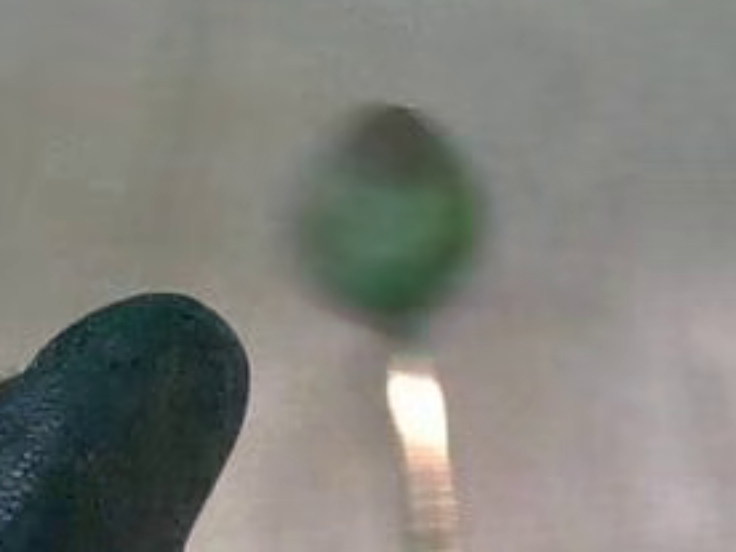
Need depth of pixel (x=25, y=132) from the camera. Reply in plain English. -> Pixel (x=25, y=132) has a depth from the camera of 0.306 m.
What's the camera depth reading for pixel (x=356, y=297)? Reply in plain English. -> Pixel (x=356, y=297) appears at a camera distance of 0.251 m.
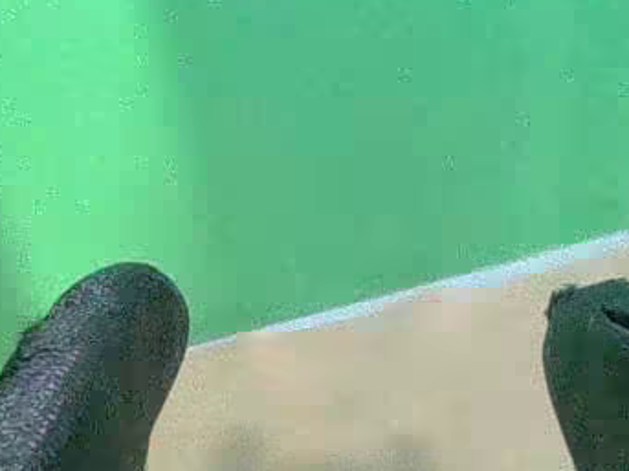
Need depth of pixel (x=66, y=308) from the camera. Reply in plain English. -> Pixel (x=66, y=308) has a depth from the camera of 0.080 m.
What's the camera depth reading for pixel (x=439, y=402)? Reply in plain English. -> Pixel (x=439, y=402) appears at a camera distance of 0.329 m.
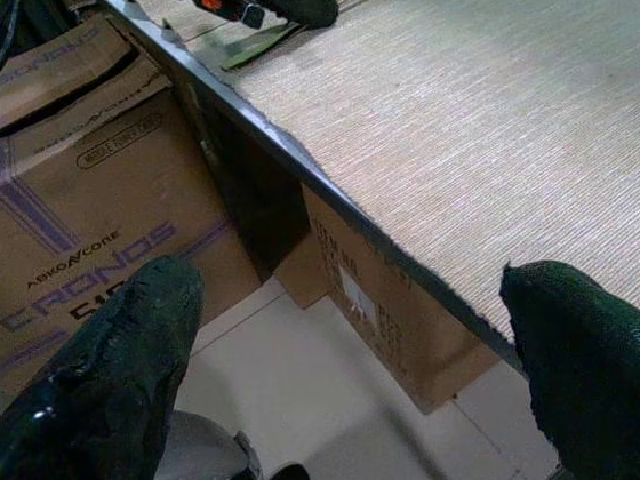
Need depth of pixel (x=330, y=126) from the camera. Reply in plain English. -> Pixel (x=330, y=126) has a depth from the camera of 0.269 m.
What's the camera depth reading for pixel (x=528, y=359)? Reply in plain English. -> Pixel (x=528, y=359) appears at a camera distance of 0.090 m.
